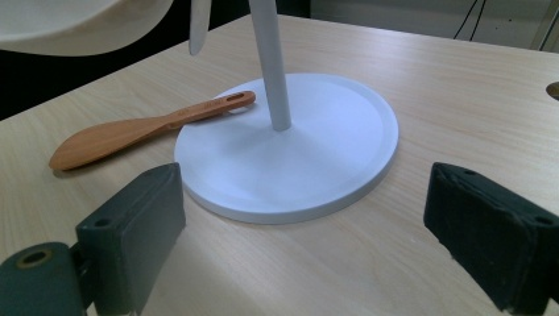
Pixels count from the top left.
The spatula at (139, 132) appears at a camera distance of 29.9cm.
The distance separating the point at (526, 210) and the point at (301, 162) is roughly 17.3cm.
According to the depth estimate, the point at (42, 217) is 24.6cm from the camera.
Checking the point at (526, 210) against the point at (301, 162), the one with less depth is the point at (526, 210).
